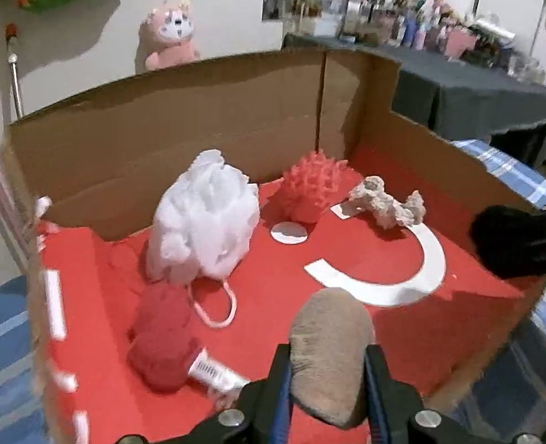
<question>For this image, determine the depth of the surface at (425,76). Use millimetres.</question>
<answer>The depth is 724 mm.</answer>
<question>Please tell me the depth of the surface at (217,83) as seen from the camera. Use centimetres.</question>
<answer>About 26.8 cm.</answer>
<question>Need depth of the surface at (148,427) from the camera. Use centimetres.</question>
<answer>It's roughly 15.5 cm from the lens.</answer>
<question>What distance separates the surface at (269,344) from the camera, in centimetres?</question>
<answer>Somewhere near 20.9 cm.</answer>
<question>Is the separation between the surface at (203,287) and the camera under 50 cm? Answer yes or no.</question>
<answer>yes</answer>
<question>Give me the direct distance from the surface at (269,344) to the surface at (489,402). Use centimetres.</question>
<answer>~15.4 cm</answer>
